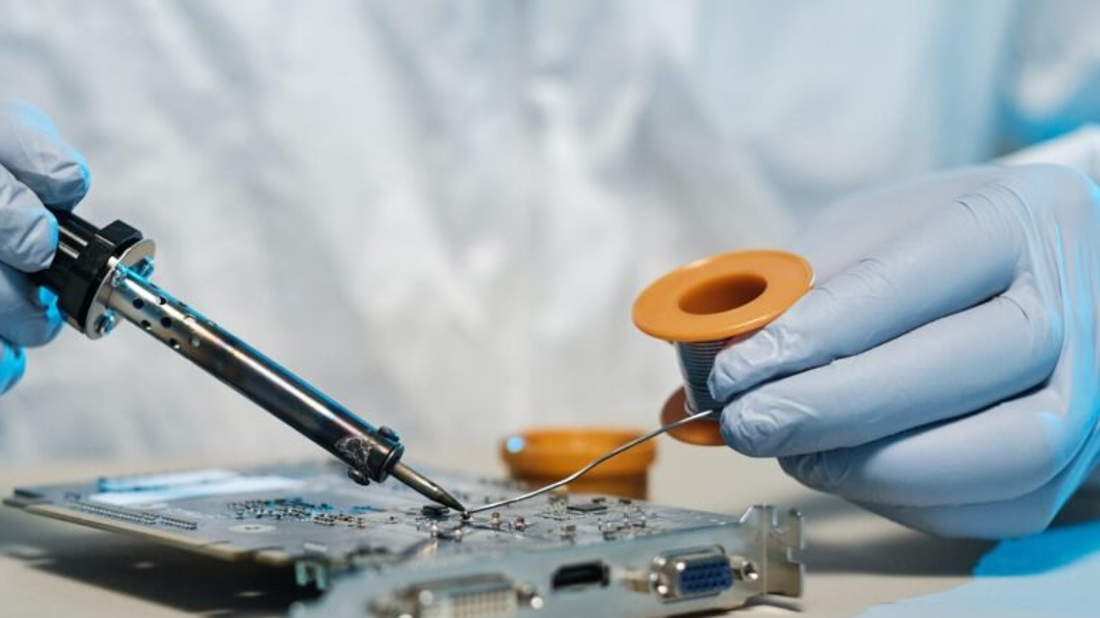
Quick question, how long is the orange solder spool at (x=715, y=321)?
5.0 cm
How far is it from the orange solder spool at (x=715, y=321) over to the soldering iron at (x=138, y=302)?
14.3 cm
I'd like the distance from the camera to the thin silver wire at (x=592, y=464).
51.2 cm
